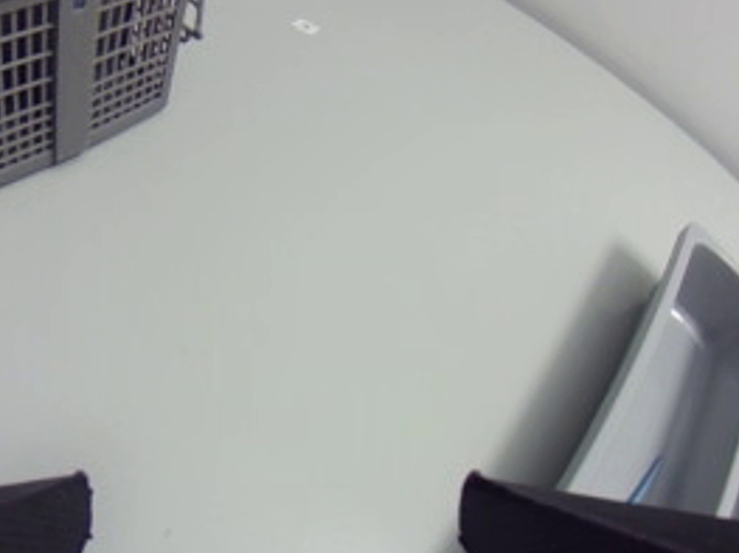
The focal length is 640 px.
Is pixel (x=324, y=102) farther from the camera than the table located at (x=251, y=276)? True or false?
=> true
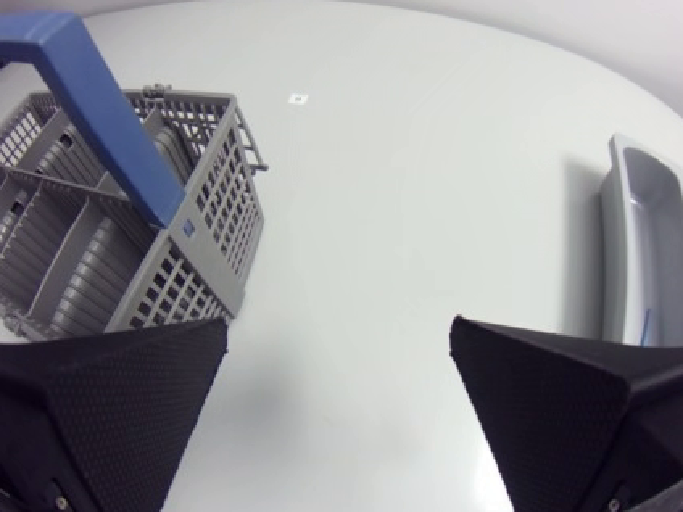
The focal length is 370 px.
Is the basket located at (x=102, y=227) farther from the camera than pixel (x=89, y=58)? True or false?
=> true
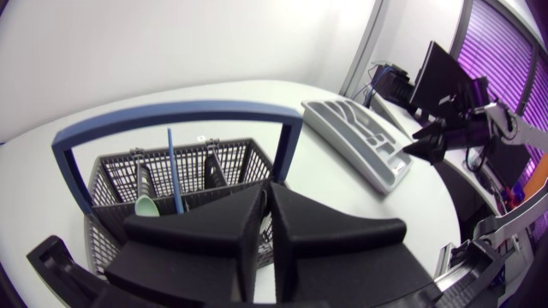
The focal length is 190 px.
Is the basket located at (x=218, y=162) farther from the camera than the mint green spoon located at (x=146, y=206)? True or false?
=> true
